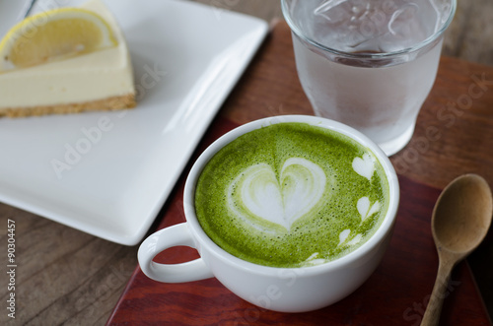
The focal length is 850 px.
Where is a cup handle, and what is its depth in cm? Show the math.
Pixel: (171, 269)
Opposite edges: (143, 241), (211, 277)
Size in the image = sqrt((211 - 143)**2 + (277 - 241)**2) = 77 px
True size ~ 3.7 cm
Distance = focal length * true size / size in the image = 850 * 3.7 / 77 = 40.8 cm
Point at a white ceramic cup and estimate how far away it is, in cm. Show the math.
Pixel: (264, 277)
Opposite edges: (138, 257), (390, 231)
Size in the image = sqrt((390 - 138)**2 + (257 - 231)**2) = 253 px
True size ~ 12.0 cm
Distance = focal length * true size / size in the image = 850 * 12.0 / 253 = 40.3 cm
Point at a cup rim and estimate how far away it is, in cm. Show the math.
Pixel: (306, 270)
Opposite edges: (183, 199), (398, 193)
Size in the image = sqrt((398 - 183)**2 + (199 - 193)**2) = 215 px
True size ~ 10.4 cm
Distance = focal length * true size / size in the image = 850 * 10.4 / 215 = 41.1 cm
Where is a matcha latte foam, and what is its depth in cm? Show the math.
Pixel: (292, 196)
Opposite edges: (195, 200), (387, 190)
Size in the image = sqrt((387 - 195)**2 + (200 - 190)**2) = 192 px
True size ~ 9.5 cm
Distance = focal length * true size / size in the image = 850 * 9.5 / 192 = 42.1 cm
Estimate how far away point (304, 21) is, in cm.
50.7
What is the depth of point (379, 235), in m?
0.40
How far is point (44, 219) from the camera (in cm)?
52.0
